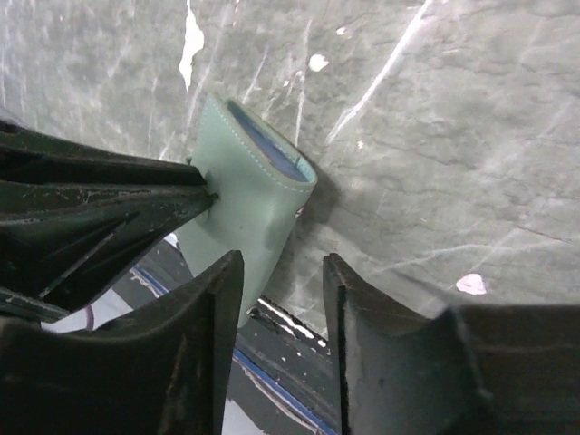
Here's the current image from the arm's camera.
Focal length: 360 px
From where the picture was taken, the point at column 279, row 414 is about 24 cm away.
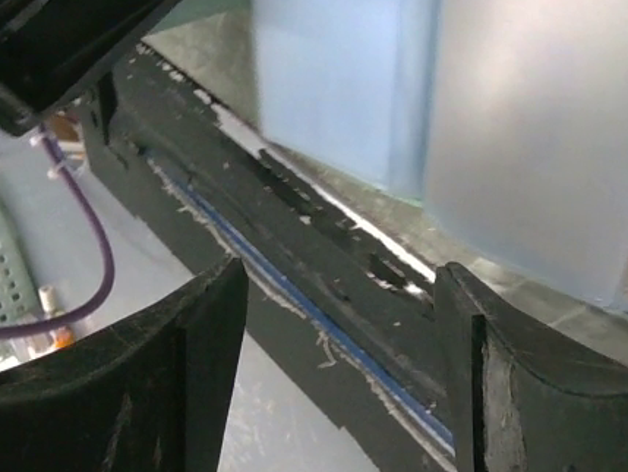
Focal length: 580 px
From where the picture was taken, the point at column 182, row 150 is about 29 cm away.
